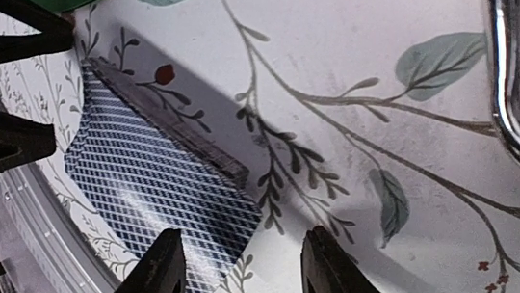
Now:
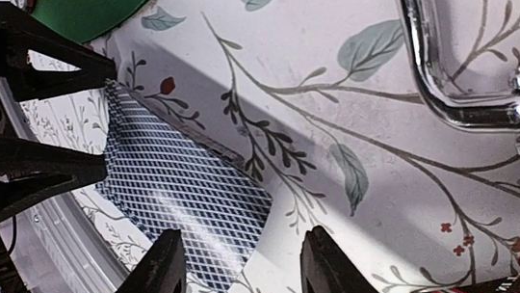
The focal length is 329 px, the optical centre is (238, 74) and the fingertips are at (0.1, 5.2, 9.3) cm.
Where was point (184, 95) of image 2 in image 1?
[186, 89]
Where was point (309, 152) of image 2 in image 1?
[343, 175]
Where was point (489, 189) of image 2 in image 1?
out of view
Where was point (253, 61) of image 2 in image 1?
[283, 58]
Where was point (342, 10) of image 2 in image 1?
[408, 10]
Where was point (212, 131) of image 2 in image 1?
[219, 136]
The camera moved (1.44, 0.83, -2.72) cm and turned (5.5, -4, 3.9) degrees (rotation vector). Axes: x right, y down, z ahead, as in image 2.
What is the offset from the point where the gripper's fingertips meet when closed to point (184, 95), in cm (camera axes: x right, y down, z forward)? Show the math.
Match in image 1: (186, 89)
Lens distortion: small
With the camera's turn undone = (186, 89) rotated by (-5.5, 4, -3.9) degrees = (211, 123)
Parallax in y = 123 − 95 = 28 px
Pixels from centre = 123 − 74 = 49 px
Depth = (focal length × move down − pixels from centre × move ahead) / parallax = (329 × 0.83 − 49 × (-2.72)) / 28 = (273.07 − (-133.28)) / 28 = 406.35 / 28 = 14.5 cm
Right of the camera = (x − centre x) × depth / focal length = (184 − 238) × 14.5 / 329 = -2.4 cm
Down from the camera = (y − centre y) × depth / focal length = (95 − 74) × 14.5 / 329 = 0.9 cm
From the fingertips = (right, down, depth) − fingertips = (-2.4, 0.9, 14.5) − (0.1, 5.2, 9.3) = (-2.5, -4.3, 5.2) cm
Would closing now pinch that exact spot? no
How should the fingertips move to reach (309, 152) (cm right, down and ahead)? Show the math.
Match in image 1: (343, 175)
Lens distortion: small
With the camera's turn undone = (343, 175) rotated by (-5.5, 4, -3.9) degrees = (381, 205)
Parallax in x = 381 − 309 = 72 px
Pixels from centre = 381 − 238 = 143 px
Depth = (focal length × move right − pixels from centre × move ahead) / parallax = (329 × 1.44 − 143 × (-2.72)) / 72 = (473.76 − (-388.96)) / 72 = 862.72 / 72 = 12.0 cm
Right of the camera ≈ 2.7 cm
Down from the camera ≈ 3.0 cm
From the fingertips = (right, down, depth) − fingertips = (2.7, 3.0, 12.0) − (0.1, 5.2, 9.3) = (2.6, -2.2, 2.7) cm
Would closing now pinch that exact spot? no
